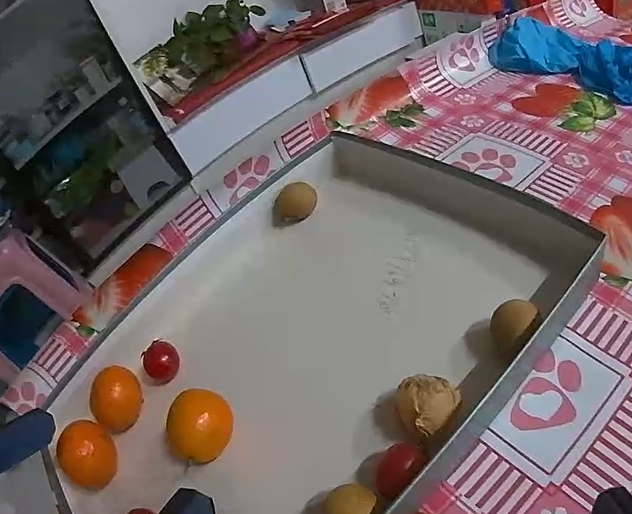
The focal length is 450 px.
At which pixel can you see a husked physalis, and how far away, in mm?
(428, 407), 169 mm

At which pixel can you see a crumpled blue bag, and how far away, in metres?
(595,57), 0.358 metres

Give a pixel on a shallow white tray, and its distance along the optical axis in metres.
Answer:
(470, 179), 0.249 metres

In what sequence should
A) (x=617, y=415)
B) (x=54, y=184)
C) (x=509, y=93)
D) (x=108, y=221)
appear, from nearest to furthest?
(x=617, y=415) < (x=509, y=93) < (x=54, y=184) < (x=108, y=221)

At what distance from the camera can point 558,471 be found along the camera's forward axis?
0.152m

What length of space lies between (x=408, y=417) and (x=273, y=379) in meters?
0.086

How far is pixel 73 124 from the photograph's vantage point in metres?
1.273

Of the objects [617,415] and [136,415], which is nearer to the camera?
[617,415]

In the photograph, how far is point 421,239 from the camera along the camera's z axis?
0.267 meters

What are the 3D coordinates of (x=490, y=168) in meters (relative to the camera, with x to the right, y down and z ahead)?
(0.120, -0.068, 0.304)

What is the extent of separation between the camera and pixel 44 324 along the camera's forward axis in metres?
1.272

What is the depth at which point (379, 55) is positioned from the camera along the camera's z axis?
177.2 centimetres

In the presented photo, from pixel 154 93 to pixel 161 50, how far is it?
0.191m

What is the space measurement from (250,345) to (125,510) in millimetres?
122

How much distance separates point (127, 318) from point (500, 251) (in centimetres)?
23.3

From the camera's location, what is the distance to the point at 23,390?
282 mm

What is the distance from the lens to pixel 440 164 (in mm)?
262

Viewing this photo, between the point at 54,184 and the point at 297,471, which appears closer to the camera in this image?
the point at 297,471

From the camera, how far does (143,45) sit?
4.842 ft

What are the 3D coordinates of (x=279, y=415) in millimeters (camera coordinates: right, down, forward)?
(-20, 79, 219)
